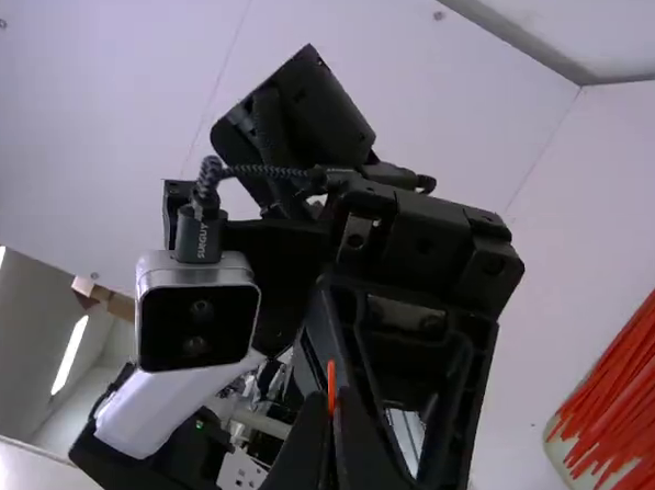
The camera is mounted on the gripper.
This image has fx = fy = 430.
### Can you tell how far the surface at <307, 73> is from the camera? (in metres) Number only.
0.203

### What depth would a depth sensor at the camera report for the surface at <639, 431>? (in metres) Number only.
0.425

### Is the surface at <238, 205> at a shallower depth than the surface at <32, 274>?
Yes

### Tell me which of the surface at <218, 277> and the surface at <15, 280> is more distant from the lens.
surface at <15, 280>

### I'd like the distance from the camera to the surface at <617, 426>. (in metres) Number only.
0.450

